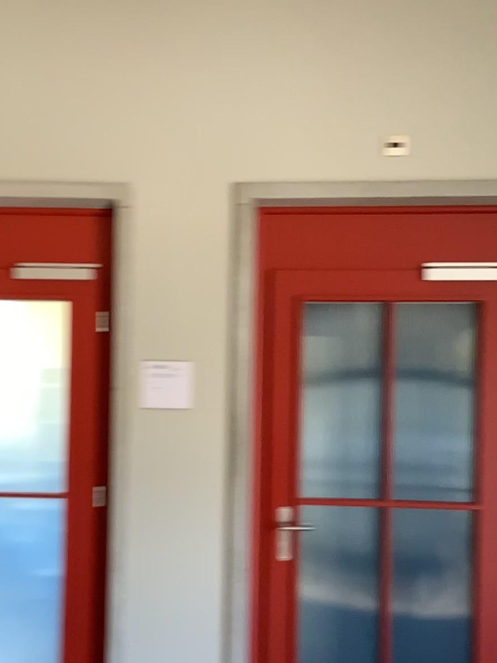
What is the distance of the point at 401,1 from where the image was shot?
13.1 ft

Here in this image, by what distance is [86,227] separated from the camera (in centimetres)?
409

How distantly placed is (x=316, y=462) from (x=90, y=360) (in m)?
1.10

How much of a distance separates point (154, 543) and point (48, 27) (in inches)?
91.1

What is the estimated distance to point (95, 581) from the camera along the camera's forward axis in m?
3.97

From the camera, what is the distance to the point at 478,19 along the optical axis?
3968 millimetres

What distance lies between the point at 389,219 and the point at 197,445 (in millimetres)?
1279

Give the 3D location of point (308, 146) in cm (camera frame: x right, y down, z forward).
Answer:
(26, -79, 399)

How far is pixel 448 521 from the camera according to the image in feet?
12.6

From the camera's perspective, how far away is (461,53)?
3964 mm

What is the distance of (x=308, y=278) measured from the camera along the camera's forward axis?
13.1 ft

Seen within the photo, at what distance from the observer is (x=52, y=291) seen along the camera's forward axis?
13.4ft

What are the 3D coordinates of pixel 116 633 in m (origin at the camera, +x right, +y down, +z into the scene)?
(-0.58, 1.32, 3.92)

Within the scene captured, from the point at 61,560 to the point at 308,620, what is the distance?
1.12 meters

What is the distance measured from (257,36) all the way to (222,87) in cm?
26

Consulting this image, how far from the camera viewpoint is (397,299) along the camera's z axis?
3.96 metres

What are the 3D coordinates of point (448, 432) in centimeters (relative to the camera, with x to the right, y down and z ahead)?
(85, 43, 389)
